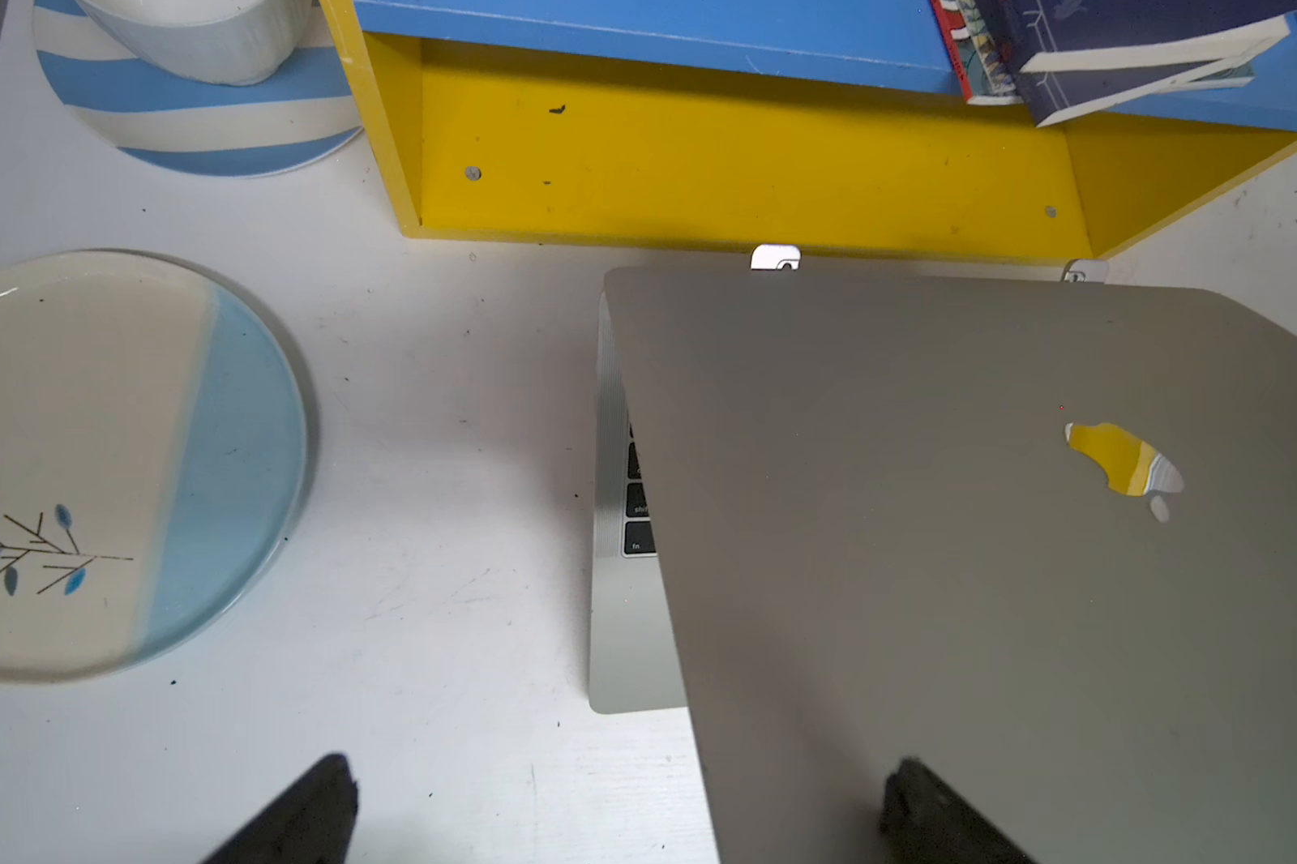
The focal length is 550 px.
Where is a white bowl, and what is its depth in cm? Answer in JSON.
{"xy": [216, 40], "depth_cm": 28.0}
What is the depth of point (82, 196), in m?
0.313
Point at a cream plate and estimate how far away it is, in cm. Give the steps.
Position in the image: (81, 414)
Edges: (81, 252), (81, 676)
Size in the image = 676 - 252 = 424 px
Physical size ≈ 20.9 cm
Depth = focal length × physical size / size in the image = 550 × 20.9 / 424 = 27.1 cm
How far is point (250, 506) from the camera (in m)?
0.291
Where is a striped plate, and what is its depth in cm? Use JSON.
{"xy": [216, 130], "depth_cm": 32.7}
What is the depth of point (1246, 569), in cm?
15.3
